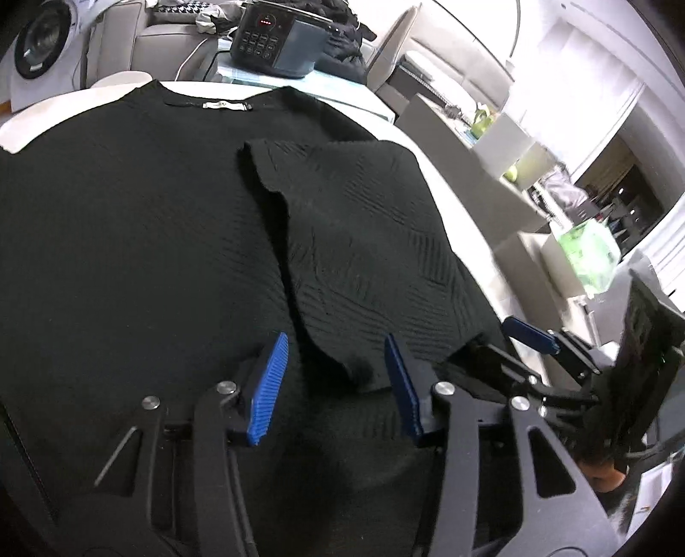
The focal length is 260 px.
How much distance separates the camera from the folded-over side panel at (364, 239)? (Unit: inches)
Close to 6.8 inches.
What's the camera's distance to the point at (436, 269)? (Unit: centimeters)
The depth is 18.3 centimeters.
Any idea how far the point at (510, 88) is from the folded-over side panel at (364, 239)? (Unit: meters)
The distance is about 4.210 meters.
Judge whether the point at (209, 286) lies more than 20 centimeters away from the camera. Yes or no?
No
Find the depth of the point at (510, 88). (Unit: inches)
Estimated at 96.2 inches.
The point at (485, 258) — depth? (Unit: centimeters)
The depth is 28.4 centimeters.
